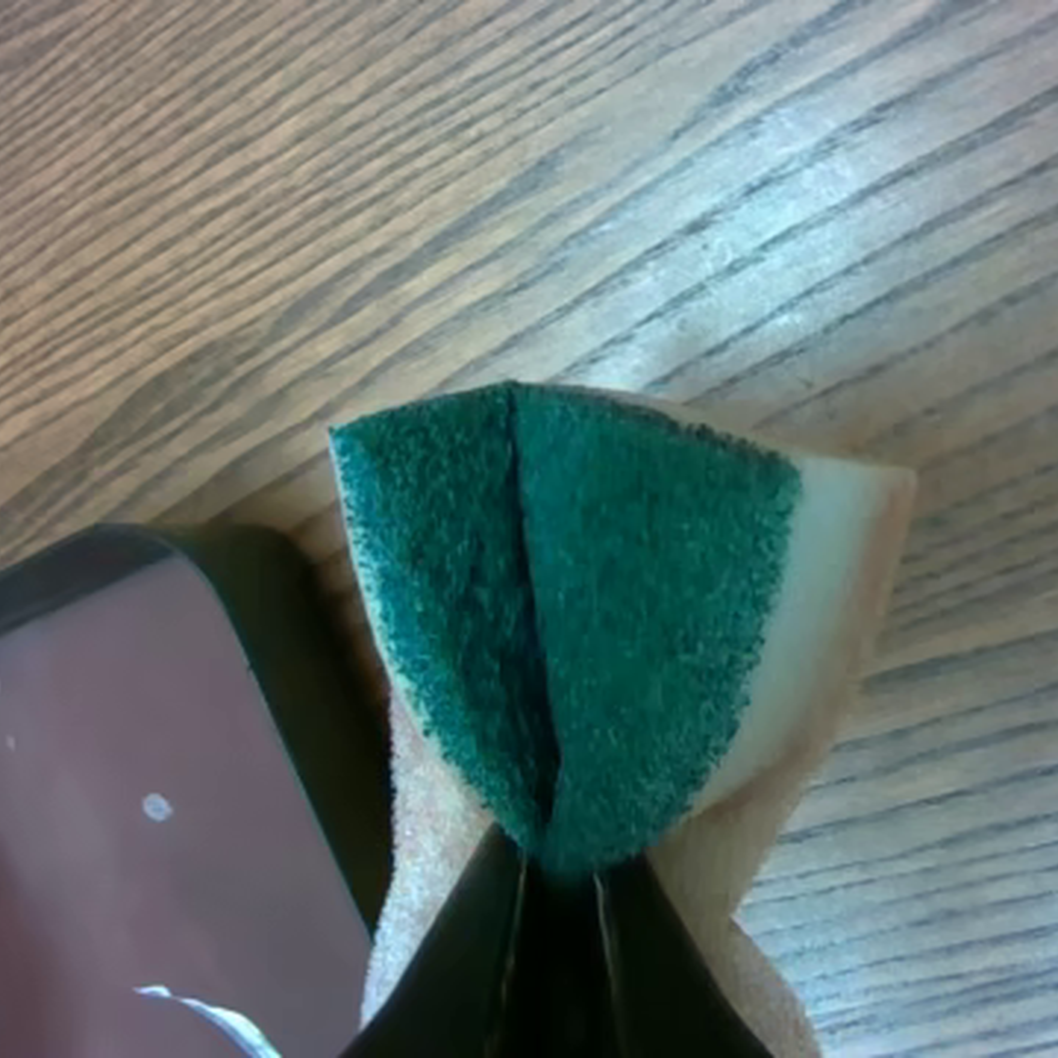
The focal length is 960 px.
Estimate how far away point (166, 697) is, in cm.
23.7
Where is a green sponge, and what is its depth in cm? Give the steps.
Location: (568, 524)
Opposite edges: (479, 795), (590, 395)
Apparent size = √((590 - 479)² + (795 - 395)²) = 415 px
Real size ≈ 3.7 cm
Distance = focal length · real size / apparent size = 960 · 3.7 / 415 = 8.6 cm
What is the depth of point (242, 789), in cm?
23.6
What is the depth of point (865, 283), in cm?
17.9
